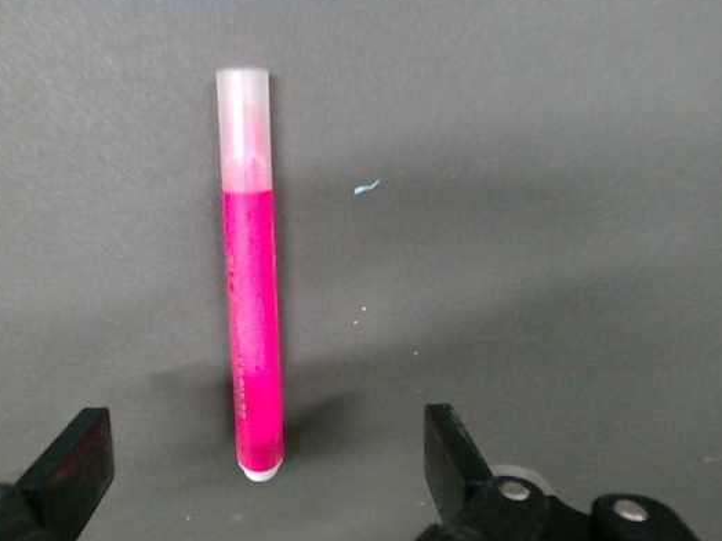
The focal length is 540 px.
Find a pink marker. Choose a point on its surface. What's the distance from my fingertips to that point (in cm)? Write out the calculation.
Where the fingertips would meet: at (270, 441), depth ≈ 16.4 cm
Pink marker: at (242, 87), depth ≈ 16.0 cm
Ahead = object depth - fingertip depth = 16.0 - 16.4 = -0.4 cm
Right of the fingertips ≈ -0.8 cm
Down from the fingertips ≈ -10.8 cm
Total distance = sqrt(ahead^2 + right^2 + down^2) = sqrt((-0.4)^2 + (-0.8)^2 + (-10.8)^2) = 10.8 cm
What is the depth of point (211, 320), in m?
0.182
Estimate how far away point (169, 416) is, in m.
0.188
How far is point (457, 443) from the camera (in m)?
0.125
